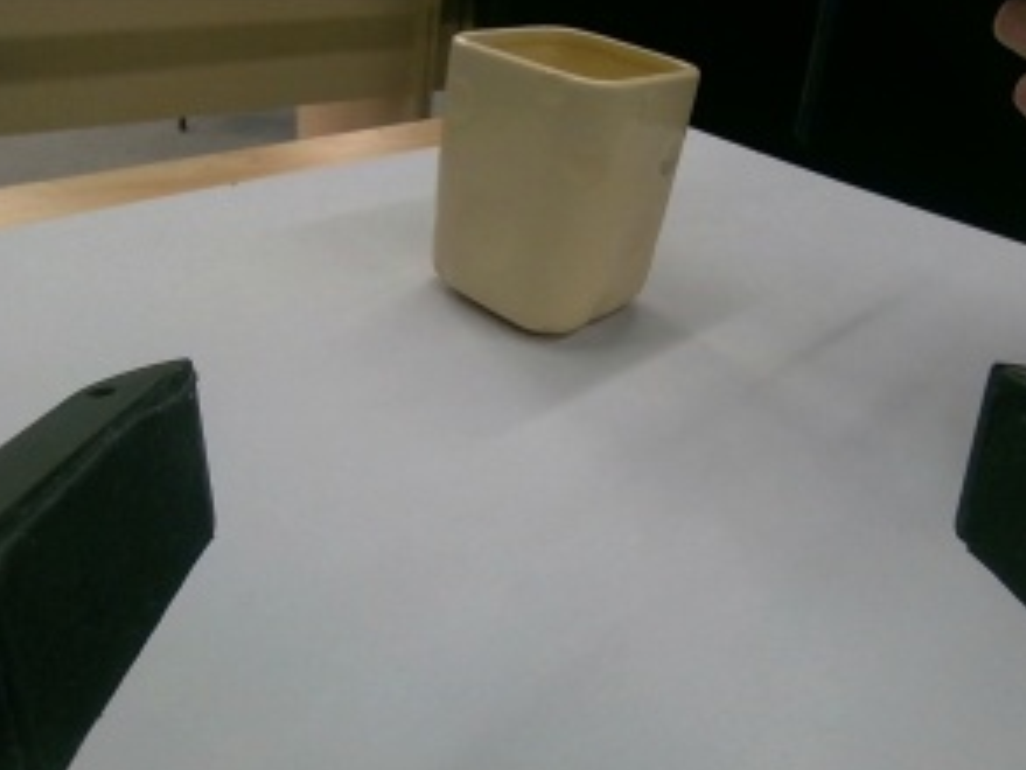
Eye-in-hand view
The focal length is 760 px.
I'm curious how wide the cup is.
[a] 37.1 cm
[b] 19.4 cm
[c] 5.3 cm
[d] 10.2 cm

[d]

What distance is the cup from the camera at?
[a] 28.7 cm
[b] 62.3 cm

[a]

